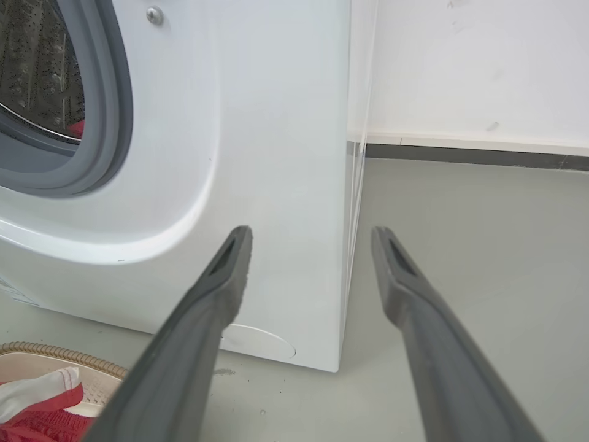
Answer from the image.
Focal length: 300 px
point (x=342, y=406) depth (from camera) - 421 mm
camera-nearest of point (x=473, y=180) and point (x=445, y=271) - Point (x=445, y=271)
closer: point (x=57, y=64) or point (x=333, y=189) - Point (x=333, y=189)
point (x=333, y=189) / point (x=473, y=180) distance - 693 mm
